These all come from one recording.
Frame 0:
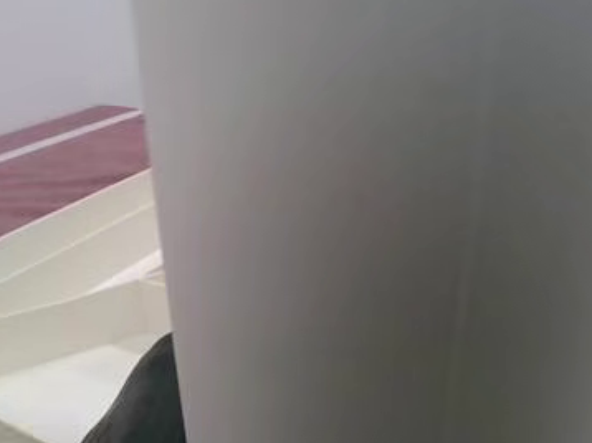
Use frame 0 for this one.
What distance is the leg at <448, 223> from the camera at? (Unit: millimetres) 62
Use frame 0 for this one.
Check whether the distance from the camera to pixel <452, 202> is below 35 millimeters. no
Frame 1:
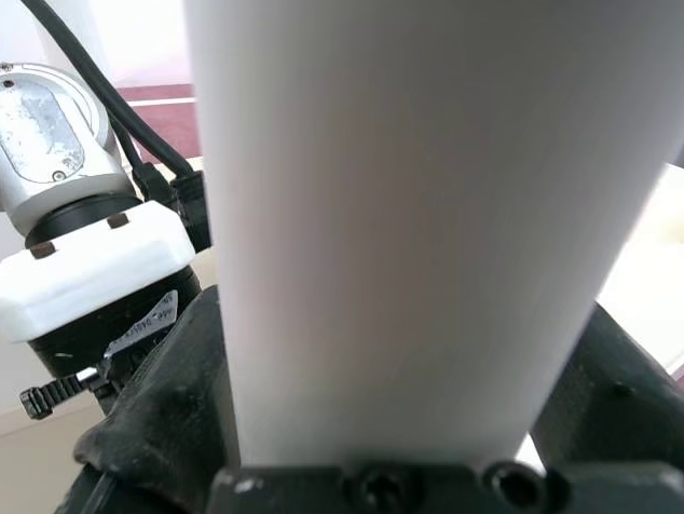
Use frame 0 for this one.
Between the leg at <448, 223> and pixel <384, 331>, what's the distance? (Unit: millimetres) 13
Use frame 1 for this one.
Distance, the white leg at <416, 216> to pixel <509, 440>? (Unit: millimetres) 40
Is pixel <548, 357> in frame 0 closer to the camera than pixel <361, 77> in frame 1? no
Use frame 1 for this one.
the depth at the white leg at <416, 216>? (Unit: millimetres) 49
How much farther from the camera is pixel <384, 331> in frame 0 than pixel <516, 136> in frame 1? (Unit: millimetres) 22
